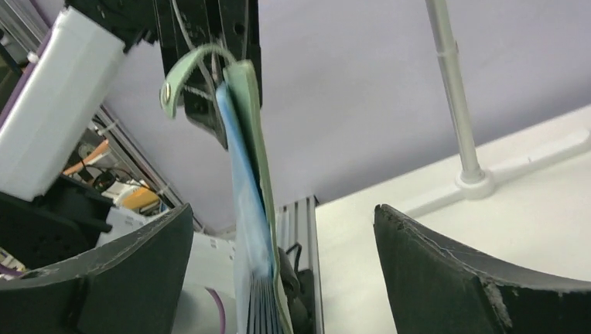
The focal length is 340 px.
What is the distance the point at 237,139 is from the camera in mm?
118

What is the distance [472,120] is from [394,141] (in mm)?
154

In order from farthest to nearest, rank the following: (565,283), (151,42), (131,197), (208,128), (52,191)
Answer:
(131,197) → (52,191) → (151,42) → (208,128) → (565,283)

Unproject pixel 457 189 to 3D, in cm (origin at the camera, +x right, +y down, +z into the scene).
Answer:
(27.3, 3.9, 56.9)

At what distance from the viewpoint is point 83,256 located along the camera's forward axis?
0.281 ft

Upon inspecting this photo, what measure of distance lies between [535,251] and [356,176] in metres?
0.364

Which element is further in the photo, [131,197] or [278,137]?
[131,197]

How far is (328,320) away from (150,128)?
50.5 centimetres

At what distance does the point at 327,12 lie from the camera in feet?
1.867

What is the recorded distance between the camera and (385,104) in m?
0.658

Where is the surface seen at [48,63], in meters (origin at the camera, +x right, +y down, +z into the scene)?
(-0.209, -0.088, 0.276)

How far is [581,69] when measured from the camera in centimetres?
61.5

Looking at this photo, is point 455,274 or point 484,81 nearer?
point 455,274

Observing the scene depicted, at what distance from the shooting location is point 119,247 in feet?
0.303

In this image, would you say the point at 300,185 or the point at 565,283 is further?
the point at 300,185

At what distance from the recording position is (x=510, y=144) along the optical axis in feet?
2.034

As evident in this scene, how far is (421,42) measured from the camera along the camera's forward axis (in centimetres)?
59.4

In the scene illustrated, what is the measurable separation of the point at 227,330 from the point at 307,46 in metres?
0.522

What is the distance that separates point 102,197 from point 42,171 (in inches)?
2.92

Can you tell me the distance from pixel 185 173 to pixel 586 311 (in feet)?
2.479

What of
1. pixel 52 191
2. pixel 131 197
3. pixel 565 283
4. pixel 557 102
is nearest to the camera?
pixel 565 283

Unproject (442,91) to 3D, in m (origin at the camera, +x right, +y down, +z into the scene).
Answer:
(0.278, -0.143, 0.642)

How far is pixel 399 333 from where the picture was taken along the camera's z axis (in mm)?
117
